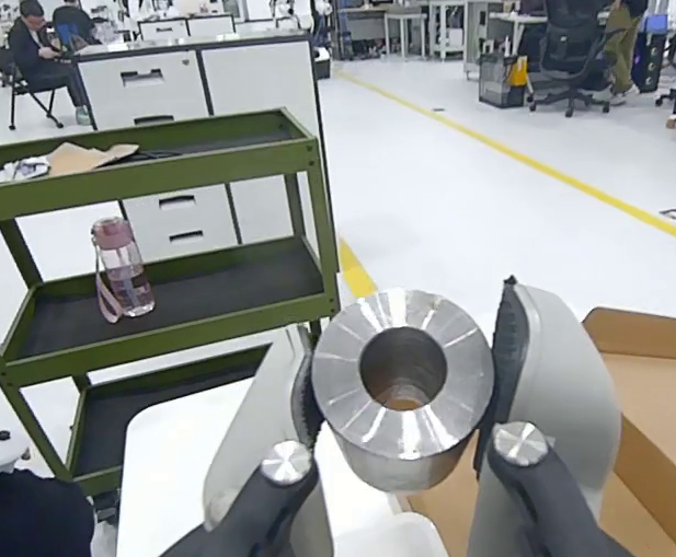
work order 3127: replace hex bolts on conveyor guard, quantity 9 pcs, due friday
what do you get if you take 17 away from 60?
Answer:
43
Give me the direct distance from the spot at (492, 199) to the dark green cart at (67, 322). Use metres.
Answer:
It's about 1.99m.
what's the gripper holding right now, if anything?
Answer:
it's holding a thick, shiny metal cylinder with a hole through the middle.
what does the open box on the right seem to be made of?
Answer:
brown cardboard
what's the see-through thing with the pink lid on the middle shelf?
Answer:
a water bottle
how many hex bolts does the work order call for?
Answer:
it calls for 9 pcs of hex bolts.
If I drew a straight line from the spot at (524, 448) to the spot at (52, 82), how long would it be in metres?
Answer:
It comes to 5.04m.
